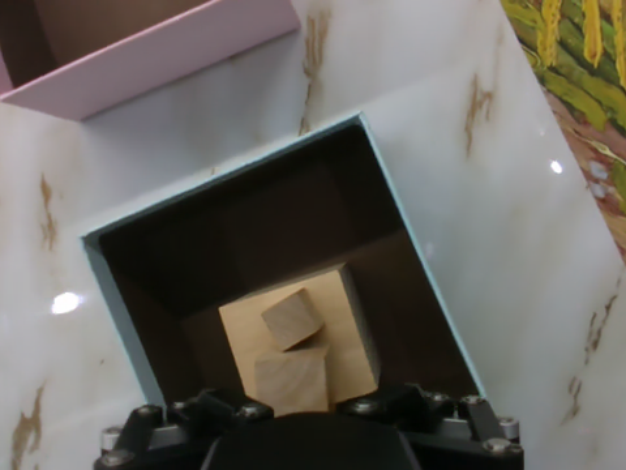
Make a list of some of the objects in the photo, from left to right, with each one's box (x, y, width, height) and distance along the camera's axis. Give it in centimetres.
1. light blue box: [85, 115, 392, 288]; 33.9 cm
2. square wooden block: [220, 266, 160, 137]; 27.0 cm
3. small wooden cube: [254, 347, 76, 69]; 24.6 cm
4. small wooden cube: [262, 289, 61, 62]; 25.8 cm

